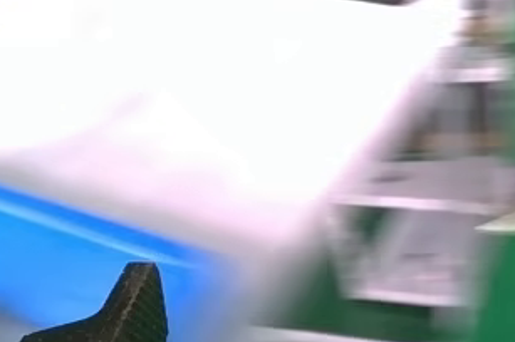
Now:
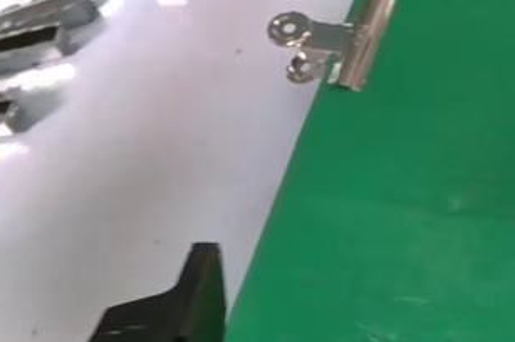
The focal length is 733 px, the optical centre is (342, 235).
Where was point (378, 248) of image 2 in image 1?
out of view
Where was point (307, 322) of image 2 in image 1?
out of view
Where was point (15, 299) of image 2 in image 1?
out of view
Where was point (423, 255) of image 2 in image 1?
out of view
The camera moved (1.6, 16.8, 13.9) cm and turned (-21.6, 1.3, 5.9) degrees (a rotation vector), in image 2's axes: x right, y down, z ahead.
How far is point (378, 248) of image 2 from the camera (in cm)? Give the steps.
In image 1: out of view, so can't triangulate
Depth by eye ≈ 34.4 cm
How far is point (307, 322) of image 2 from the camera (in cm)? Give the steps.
In image 1: out of view, so can't triangulate
Depth by eye ≈ 33.3 cm
